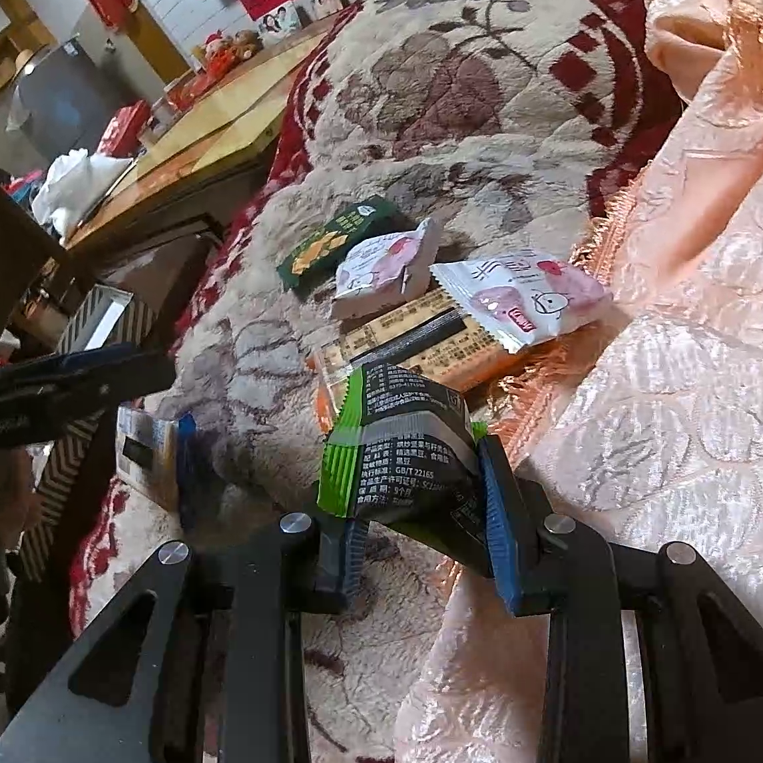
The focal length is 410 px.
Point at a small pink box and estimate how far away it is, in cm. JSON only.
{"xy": [383, 265], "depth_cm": 22.8}
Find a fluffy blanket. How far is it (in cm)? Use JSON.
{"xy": [430, 116], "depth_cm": 33.4}
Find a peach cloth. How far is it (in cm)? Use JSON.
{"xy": [730, 349], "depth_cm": 10.1}
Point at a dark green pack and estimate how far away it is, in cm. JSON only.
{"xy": [337, 236], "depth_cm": 27.5}
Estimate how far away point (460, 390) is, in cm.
19.3
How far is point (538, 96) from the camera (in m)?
0.28
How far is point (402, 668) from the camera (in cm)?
13.9
